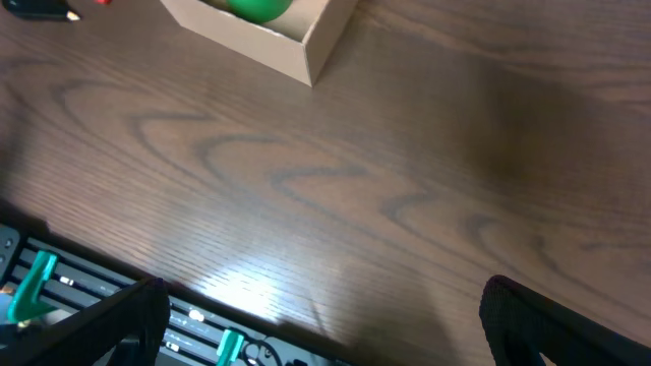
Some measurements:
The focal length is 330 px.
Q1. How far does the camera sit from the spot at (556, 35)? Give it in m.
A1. Roughly 0.399 m from the viewpoint.

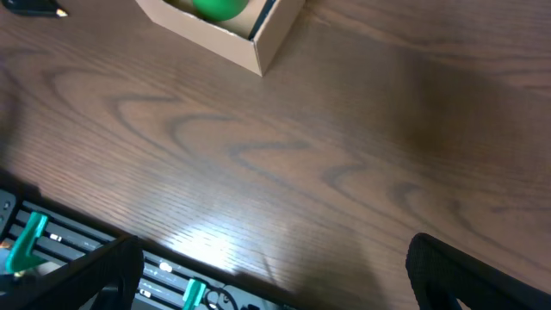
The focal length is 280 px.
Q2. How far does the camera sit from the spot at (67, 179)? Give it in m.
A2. Roughly 0.398 m from the viewpoint.

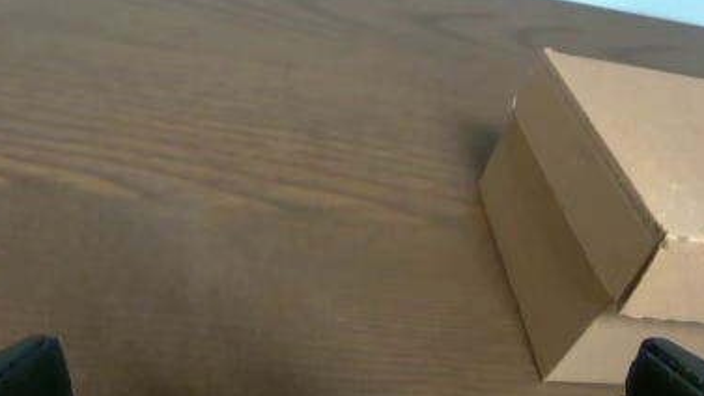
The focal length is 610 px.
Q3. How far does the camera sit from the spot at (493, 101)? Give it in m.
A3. Roughly 0.457 m from the viewpoint.

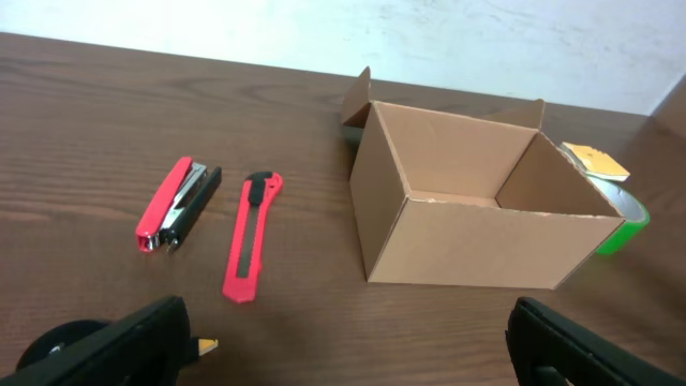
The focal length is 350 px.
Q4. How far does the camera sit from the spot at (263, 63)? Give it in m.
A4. Roughly 0.569 m from the viewpoint.

